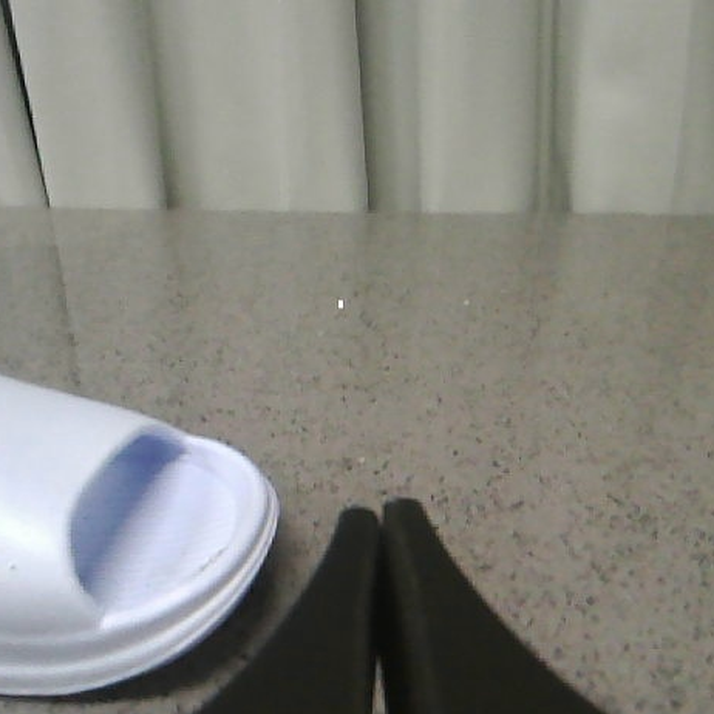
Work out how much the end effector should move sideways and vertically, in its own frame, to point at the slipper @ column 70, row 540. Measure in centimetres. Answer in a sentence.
To center the slipper @ column 70, row 540 on the tool axis, the gripper moves 8cm to the left and 4cm down.
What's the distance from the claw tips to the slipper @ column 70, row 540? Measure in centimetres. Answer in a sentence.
The separation between the fingertips and the slipper @ column 70, row 540 measures 11cm.
